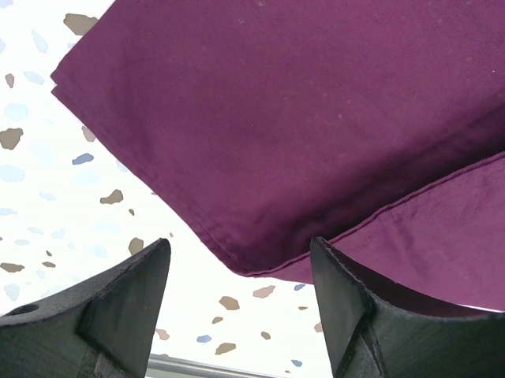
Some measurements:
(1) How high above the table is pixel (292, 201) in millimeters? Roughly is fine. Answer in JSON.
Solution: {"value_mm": 0}
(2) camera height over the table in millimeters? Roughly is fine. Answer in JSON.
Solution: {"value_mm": 197}
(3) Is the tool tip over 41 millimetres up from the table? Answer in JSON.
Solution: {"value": true}
